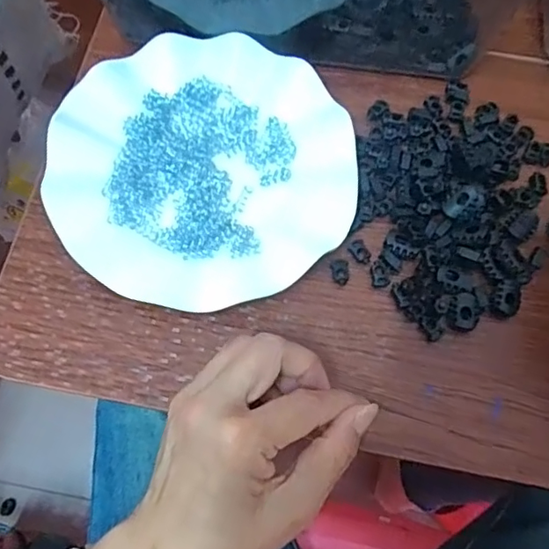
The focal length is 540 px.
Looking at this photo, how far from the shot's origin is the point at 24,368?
306 millimetres

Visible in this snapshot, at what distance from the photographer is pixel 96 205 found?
1.059ft

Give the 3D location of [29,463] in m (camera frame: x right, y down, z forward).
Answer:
(-0.345, 0.266, 0.756)

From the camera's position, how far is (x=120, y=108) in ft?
1.122

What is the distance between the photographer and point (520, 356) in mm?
313

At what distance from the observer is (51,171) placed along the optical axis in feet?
1.056

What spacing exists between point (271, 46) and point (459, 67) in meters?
0.130

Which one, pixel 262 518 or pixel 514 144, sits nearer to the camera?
pixel 262 518

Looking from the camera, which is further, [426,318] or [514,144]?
[514,144]

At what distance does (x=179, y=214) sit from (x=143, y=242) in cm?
2.8

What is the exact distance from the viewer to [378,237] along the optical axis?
0.336 m

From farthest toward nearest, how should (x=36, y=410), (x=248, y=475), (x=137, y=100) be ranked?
1. (x=36, y=410)
2. (x=137, y=100)
3. (x=248, y=475)

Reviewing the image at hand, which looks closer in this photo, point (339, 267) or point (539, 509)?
point (339, 267)

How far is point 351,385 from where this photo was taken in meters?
0.305

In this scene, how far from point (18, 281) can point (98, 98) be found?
12.4 centimetres

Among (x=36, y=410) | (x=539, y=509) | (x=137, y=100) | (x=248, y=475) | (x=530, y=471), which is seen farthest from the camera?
(x=36, y=410)

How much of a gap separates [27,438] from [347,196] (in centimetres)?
65.3

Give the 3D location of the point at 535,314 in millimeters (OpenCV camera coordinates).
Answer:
(156, 24, 321)

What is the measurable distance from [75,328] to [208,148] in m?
0.139

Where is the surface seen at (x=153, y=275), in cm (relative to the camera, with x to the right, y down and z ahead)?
(-7.0, 0.1, 31.1)

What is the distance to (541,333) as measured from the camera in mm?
317

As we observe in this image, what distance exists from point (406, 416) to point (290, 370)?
81mm

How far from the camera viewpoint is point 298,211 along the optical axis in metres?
0.329
